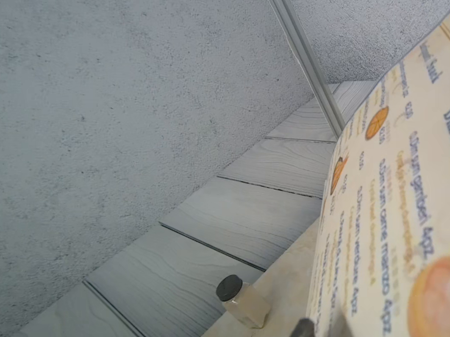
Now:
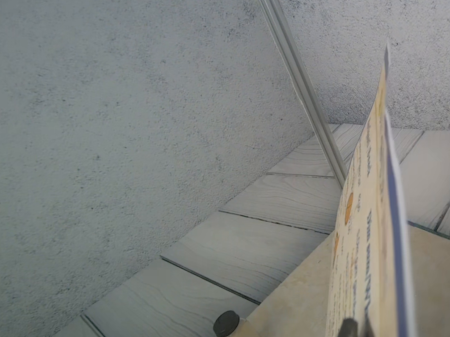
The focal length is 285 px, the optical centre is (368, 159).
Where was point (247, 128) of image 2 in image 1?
[241, 89]
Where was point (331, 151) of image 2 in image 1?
[332, 113]
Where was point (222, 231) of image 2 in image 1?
[222, 197]
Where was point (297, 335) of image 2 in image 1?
[302, 297]
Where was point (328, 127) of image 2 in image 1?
[328, 87]
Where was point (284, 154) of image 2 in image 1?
[283, 117]
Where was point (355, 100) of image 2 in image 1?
[354, 53]
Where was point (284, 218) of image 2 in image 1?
[286, 183]
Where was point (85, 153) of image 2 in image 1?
[68, 114]
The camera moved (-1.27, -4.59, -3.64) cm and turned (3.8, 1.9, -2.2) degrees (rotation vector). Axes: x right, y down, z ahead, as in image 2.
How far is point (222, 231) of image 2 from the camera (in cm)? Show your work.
Match in image 1: (222, 197)
Lens distortion: small, but non-square pixels can throw off triangulation
Depth by eye: about 62.6 cm
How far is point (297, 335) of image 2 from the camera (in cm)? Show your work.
Match in image 1: (302, 297)
Lens distortion: small, but non-square pixels can throw off triangulation
Depth by eye: about 53.9 cm
